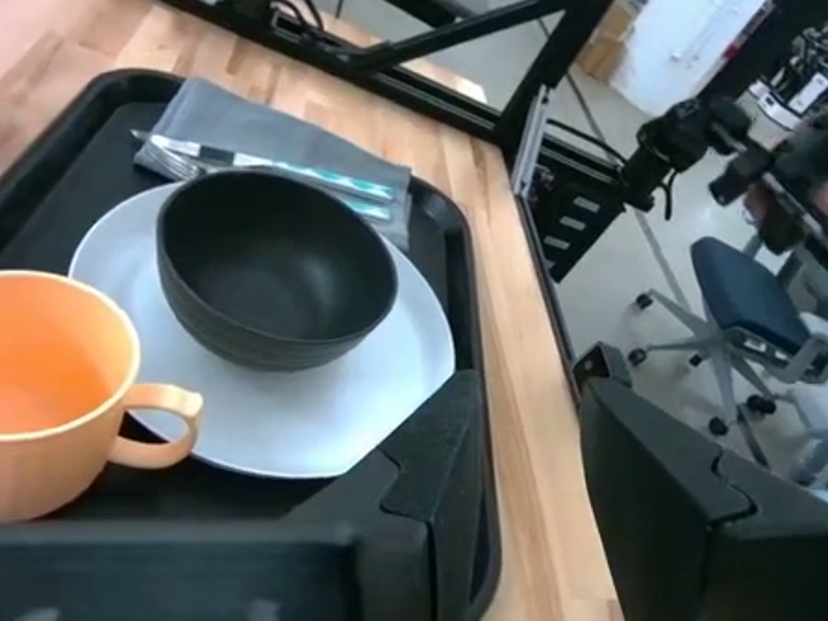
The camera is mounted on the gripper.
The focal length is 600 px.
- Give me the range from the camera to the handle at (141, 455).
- 306 mm
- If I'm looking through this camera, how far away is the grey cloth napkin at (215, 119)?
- 541 mm
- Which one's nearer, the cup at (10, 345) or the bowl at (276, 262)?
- the cup
